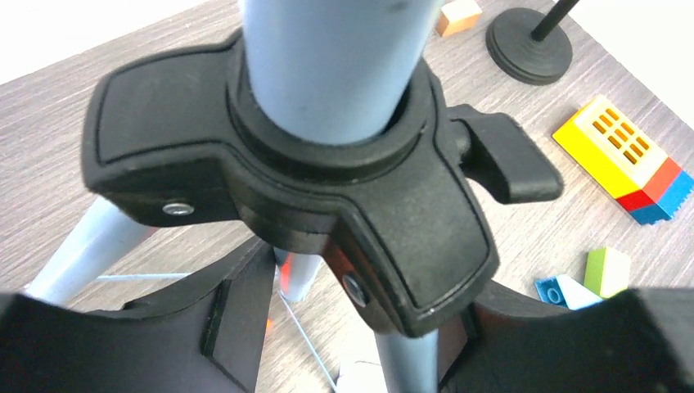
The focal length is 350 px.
<question>Would the green block at column 608, row 264 be cut away before the middle if you cropped the photo bit by bit from its left side?</question>
<answer>no</answer>
<question>Moving the green block at column 608, row 264 which way, right or left, would make it less off-centre in the picture?</question>
<answer>left</answer>
<question>Pushing the red block at column 644, row 196 from its right side in the image, would it travel toward the edge or the middle of the photo?</question>
<answer>the middle</answer>
